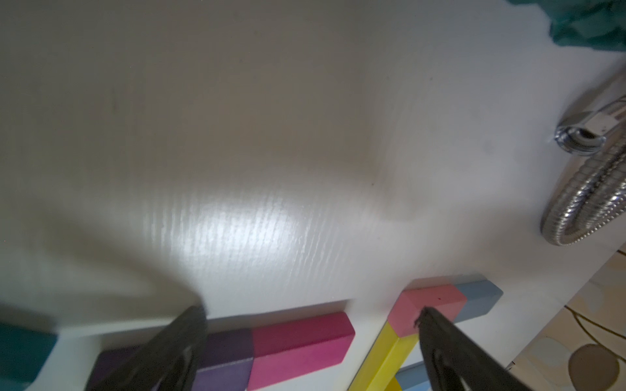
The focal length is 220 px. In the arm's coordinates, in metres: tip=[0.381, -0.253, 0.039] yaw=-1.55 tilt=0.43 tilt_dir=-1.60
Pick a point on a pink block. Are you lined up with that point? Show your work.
Pink block: pixel (303, 346)
Going straight down, the gripper lands at: (296, 284)
Offset right in the image: about -0.003 m
Offset up in the image: about -0.029 m
Image right, in the arm's axes = (cos(yaw), sin(yaw)) = (cos(-1.55), sin(-1.55)) = (0.021, -1.000)
Image up, in the arm's axes = (-sin(yaw), cos(yaw)) = (1.000, 0.021)
Move = offset right * image right + offset up * image up = -0.003 * (0.021, -1.000) + (-0.029) * (1.000, 0.021) = (-0.029, 0.002) m
Goal = tip + move = (0.381, -0.253) + (-0.029, 0.002) = (0.352, -0.251) m
Length of the move = sqrt((-0.029)^2 + 0.002^2) = 0.029 m
Lined up (within 0.02 m)? 0.029 >= 0.02, so no
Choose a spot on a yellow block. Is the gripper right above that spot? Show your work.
Yellow block: pixel (388, 354)
Going straight down, the gripper lands at: (296, 284)
Offset right in the image: about 0.064 m
Offset up in the image: about -0.088 m
Image right, in the arm's axes = (cos(yaw), sin(yaw)) = (cos(-1.55), sin(-1.55)) = (0.021, -1.000)
Image up, in the arm's axes = (-sin(yaw), cos(yaw)) = (1.000, 0.021)
Move = offset right * image right + offset up * image up = 0.064 * (0.021, -1.000) + (-0.088) * (1.000, 0.021) = (-0.087, -0.066) m
Goal = tip + move = (0.381, -0.253) + (-0.087, -0.066) = (0.294, -0.319) m
Length of the move = sqrt((-0.087)^2 + (-0.066)^2) = 0.109 m
Lined up (within 0.02 m)? 0.109 >= 0.02, so no
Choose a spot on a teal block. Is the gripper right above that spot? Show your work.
Teal block: pixel (481, 292)
Going straight down, the gripper lands at: (296, 284)
Offset right in the image: about 0.159 m
Offset up in the image: about -0.067 m
Image right, in the arm's axes = (cos(yaw), sin(yaw)) = (cos(-1.55), sin(-1.55)) = (0.021, -1.000)
Image up, in the arm's axes = (-sin(yaw), cos(yaw)) = (1.000, 0.021)
Move = offset right * image right + offset up * image up = 0.159 * (0.021, -1.000) + (-0.067) * (1.000, 0.021) = (-0.064, -0.160) m
Goal = tip + move = (0.381, -0.253) + (-0.064, -0.160) = (0.317, -0.413) m
Length of the move = sqrt((-0.064)^2 + (-0.160)^2) = 0.172 m
Lined up (within 0.02 m)? 0.172 >= 0.02, so no
